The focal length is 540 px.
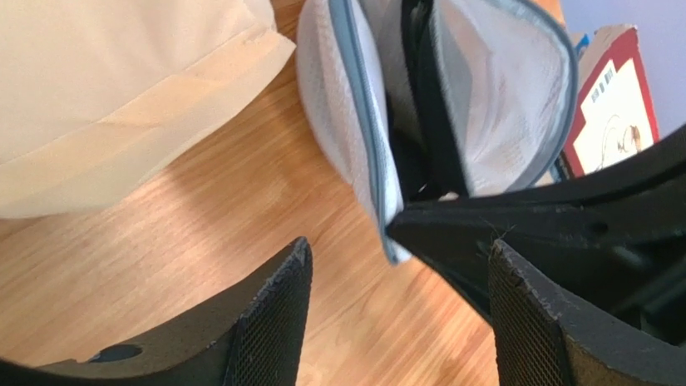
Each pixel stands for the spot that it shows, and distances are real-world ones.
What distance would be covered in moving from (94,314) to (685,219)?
0.891 ft

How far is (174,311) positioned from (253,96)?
0.169m

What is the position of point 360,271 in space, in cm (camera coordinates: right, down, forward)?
(1.4, 5.6, 38.9)

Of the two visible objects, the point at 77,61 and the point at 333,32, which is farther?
the point at 333,32

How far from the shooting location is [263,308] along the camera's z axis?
0.320 feet

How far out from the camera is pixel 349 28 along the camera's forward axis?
202 millimetres

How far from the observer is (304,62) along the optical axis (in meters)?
0.332

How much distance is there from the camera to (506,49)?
0.263 m

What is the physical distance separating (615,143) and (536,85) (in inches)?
7.84

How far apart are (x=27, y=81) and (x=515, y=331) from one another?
144mm

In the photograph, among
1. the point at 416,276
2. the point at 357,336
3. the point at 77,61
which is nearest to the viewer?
the point at 77,61

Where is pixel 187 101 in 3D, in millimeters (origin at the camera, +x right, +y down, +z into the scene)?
(-48, -29, 174)

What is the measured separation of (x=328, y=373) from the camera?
1.252 ft

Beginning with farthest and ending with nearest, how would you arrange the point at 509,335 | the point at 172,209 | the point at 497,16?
1. the point at 172,209
2. the point at 497,16
3. the point at 509,335

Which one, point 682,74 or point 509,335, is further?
point 682,74

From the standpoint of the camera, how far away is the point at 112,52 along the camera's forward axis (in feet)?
0.554

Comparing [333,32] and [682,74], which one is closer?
[333,32]

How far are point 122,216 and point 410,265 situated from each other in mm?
213

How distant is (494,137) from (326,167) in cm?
12.7

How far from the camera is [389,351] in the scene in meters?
0.414

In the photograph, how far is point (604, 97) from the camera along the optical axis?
403mm

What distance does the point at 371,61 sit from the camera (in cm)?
21.0

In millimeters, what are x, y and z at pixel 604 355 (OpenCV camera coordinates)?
(35, 22, 70)
